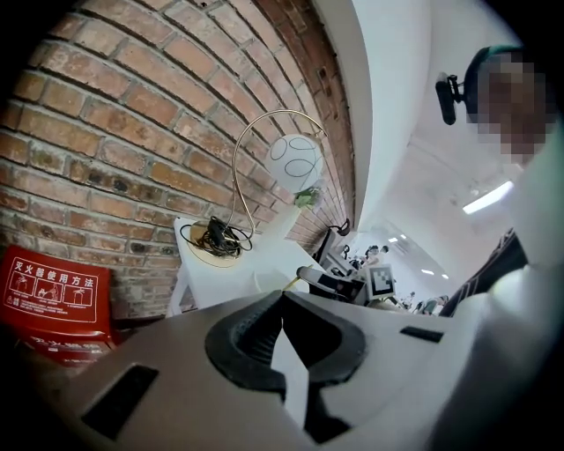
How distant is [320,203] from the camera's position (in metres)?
0.422

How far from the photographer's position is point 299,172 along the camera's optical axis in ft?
0.823

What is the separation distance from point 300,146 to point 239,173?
0.695 feet

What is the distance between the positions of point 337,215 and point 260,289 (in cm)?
134.4

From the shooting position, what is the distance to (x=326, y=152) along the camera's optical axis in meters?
0.575

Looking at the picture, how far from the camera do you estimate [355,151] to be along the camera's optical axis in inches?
25.90

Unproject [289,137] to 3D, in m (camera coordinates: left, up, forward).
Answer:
(-0.016, 0.180, 0.244)

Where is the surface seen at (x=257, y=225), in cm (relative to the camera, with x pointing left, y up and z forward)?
(10.6, 0.2, 58.4)

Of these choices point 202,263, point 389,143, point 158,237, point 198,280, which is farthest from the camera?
point 389,143

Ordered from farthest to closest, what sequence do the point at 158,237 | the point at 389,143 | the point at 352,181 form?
the point at 352,181 → the point at 389,143 → the point at 158,237

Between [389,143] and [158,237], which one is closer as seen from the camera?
[158,237]

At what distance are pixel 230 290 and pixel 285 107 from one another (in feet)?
1.635

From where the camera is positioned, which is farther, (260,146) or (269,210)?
(269,210)

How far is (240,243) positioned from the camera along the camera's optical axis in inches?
14.06

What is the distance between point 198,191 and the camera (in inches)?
12.57

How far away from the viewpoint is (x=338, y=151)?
2.070 ft

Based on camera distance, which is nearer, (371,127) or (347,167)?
(371,127)

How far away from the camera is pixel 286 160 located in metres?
0.242

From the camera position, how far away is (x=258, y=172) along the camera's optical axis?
0.413 meters

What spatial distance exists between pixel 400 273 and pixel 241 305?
601.6 cm

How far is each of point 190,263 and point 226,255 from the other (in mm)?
82

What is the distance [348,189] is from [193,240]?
1.202 metres

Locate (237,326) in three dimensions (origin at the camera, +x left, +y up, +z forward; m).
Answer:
(0.022, -0.049, 0.054)
